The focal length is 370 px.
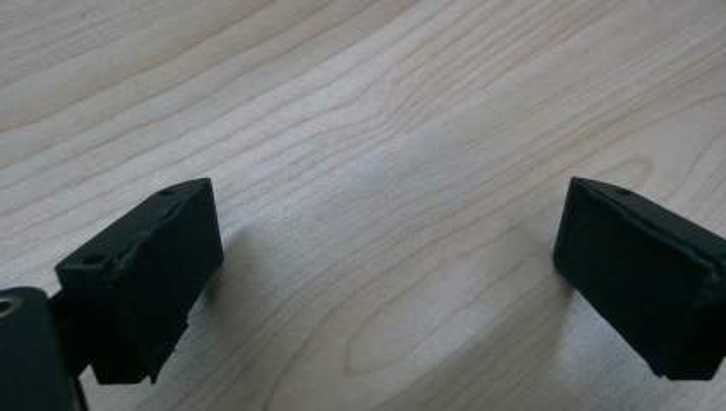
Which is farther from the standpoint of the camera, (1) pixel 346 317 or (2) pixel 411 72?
(2) pixel 411 72

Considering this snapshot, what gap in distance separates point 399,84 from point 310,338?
8.3cm

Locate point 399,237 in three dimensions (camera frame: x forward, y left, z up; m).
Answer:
(0.103, -0.010, -0.009)

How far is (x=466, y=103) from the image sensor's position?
121 mm

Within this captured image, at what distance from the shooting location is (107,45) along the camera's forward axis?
0.126 m

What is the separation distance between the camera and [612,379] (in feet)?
0.293

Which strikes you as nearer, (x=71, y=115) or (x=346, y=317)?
(x=346, y=317)

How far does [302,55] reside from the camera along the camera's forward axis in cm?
12.7

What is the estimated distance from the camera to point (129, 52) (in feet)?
0.412

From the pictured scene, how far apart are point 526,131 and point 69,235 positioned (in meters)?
0.137

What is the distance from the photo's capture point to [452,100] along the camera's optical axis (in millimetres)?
122

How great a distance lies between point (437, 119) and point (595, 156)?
0.164 feet

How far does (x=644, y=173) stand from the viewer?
0.112 meters

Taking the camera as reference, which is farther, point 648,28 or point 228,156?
point 648,28

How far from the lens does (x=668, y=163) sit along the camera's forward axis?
0.114 m

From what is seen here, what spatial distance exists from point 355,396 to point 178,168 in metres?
0.080

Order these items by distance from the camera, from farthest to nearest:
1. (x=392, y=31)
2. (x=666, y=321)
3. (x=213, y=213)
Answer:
1. (x=392, y=31)
2. (x=213, y=213)
3. (x=666, y=321)

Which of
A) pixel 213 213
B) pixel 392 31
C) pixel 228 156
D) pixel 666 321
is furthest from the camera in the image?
pixel 392 31

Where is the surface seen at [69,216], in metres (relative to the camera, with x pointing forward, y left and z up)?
(0.103, 0.082, -0.003)

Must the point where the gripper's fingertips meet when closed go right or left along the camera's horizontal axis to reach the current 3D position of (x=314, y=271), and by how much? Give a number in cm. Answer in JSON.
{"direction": "left", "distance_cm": 2.3}

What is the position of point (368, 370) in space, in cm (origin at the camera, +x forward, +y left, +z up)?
(8.9, -0.1, -4.0)

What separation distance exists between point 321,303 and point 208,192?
3.9 centimetres

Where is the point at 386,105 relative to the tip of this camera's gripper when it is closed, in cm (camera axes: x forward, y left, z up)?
(0.9, 0.2, 3.4)

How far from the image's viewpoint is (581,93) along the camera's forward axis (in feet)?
0.407

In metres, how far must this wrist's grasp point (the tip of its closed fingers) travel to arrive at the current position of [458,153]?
0.026

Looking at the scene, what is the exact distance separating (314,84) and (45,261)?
0.298 feet

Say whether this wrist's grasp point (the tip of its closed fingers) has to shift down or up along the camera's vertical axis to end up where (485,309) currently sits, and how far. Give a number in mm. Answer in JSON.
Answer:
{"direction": "down", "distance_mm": 25}
